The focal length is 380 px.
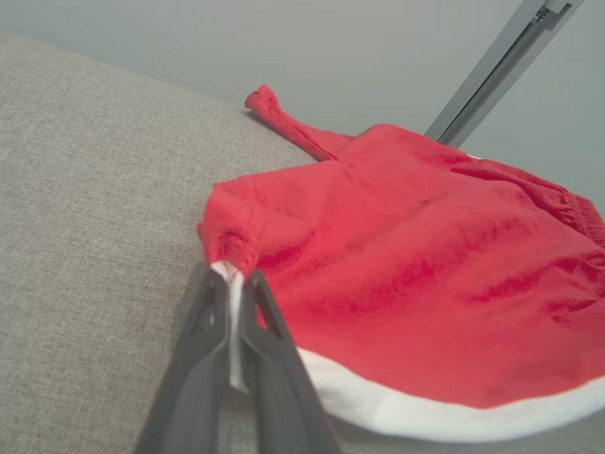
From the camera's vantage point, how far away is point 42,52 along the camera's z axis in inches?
9.56

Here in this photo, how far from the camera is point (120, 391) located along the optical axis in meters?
0.110

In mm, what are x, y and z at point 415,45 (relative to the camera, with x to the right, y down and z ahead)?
(145, -237, 545)

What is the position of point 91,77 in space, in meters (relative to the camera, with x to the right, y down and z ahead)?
(-0.139, -0.100, 0.242)

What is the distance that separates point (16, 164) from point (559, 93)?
0.702 m

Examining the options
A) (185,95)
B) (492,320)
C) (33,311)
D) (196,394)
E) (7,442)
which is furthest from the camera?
(185,95)

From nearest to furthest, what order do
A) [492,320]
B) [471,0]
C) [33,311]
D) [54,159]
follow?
[33,311] < [54,159] < [492,320] < [471,0]

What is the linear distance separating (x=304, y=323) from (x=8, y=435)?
0.103 metres

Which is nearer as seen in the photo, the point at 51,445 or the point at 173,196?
the point at 51,445

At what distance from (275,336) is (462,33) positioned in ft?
1.910

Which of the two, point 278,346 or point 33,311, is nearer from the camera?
point 278,346

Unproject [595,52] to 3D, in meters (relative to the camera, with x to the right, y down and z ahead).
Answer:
(0.398, -0.238, 0.591)

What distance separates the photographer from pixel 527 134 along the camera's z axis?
0.662 m

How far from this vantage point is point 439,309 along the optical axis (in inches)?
7.48

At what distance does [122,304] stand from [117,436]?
4.5 centimetres

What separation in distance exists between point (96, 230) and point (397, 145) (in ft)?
0.756

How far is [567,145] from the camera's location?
26.70 inches

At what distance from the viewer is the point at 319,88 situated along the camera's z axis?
56.1 cm

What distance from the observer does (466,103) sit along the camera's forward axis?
0.617 metres

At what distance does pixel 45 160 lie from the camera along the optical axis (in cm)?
16.5

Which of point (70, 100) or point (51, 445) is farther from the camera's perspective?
point (70, 100)

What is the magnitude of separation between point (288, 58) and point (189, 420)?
53.5 cm

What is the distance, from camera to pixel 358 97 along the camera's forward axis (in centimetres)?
57.6
